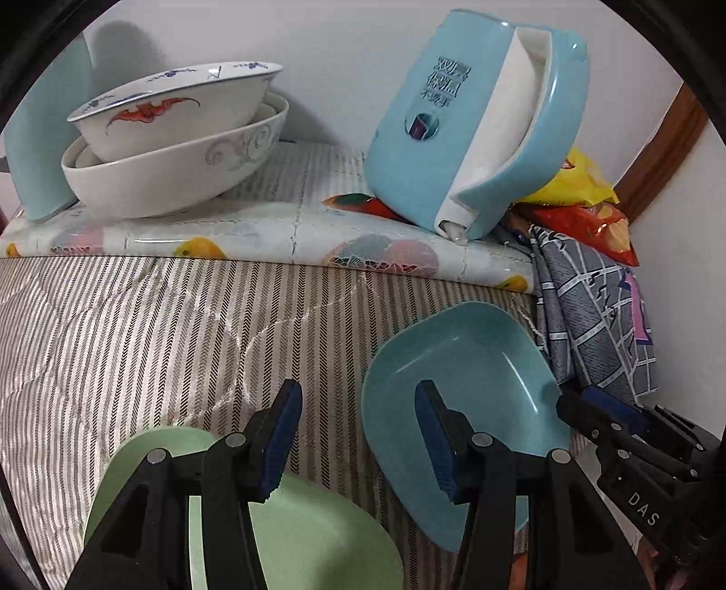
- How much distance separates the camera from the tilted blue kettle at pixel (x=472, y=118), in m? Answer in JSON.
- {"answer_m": 0.142}
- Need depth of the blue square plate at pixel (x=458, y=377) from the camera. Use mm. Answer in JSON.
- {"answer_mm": 163}
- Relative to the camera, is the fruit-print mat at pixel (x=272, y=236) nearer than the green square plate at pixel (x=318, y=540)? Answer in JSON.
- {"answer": false}
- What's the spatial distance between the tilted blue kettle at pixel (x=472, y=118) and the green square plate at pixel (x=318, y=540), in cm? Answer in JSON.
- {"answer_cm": 25.7}
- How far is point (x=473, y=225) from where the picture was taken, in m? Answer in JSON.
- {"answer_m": 0.211}
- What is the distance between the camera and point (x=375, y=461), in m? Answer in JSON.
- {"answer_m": 0.139}
